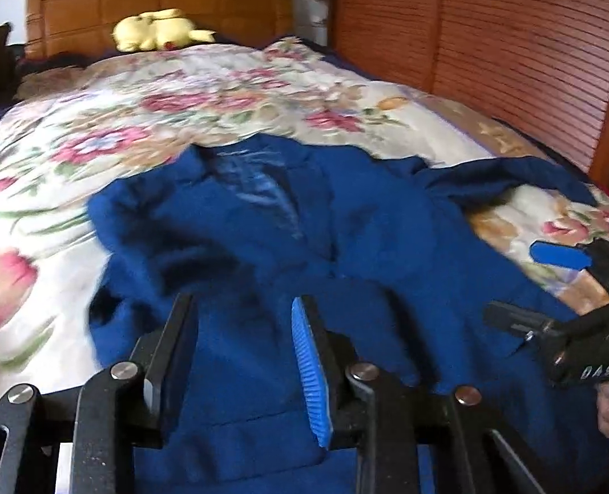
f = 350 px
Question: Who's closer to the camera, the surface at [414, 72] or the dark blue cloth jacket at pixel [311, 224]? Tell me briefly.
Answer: Should be the dark blue cloth jacket at pixel [311, 224].

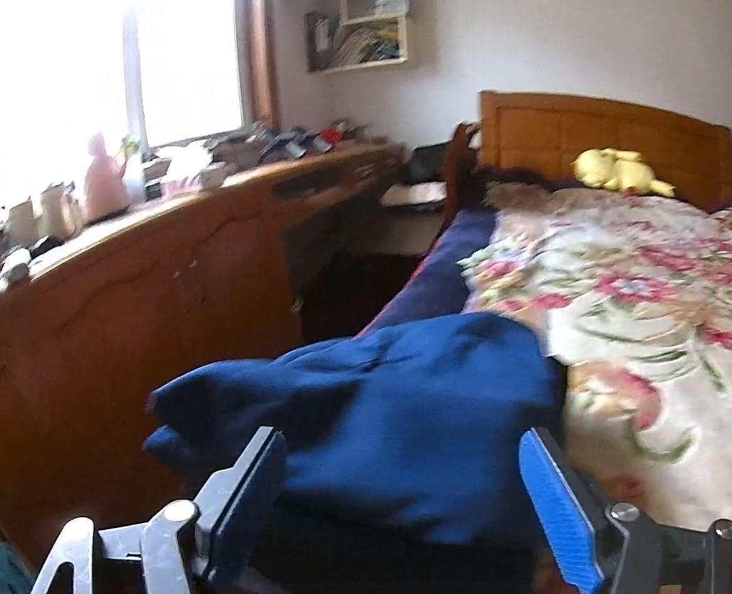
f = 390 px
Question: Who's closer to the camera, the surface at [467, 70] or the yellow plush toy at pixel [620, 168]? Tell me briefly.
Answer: Should be the yellow plush toy at pixel [620, 168].

